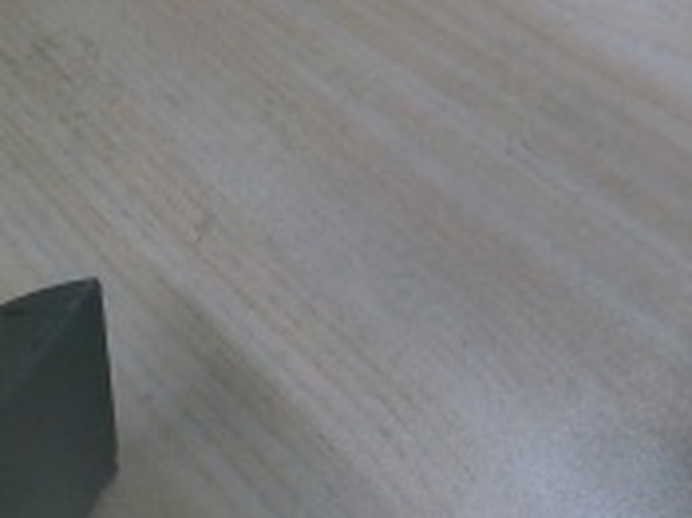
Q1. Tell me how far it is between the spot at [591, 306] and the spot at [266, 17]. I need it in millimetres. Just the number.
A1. 71

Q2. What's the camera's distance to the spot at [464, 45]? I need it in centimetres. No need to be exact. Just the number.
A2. 14

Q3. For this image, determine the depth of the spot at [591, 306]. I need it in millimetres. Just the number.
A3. 114

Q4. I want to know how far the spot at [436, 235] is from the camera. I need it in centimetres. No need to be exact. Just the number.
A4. 12

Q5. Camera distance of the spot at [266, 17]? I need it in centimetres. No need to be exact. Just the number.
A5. 14

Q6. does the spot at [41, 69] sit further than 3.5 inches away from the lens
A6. yes

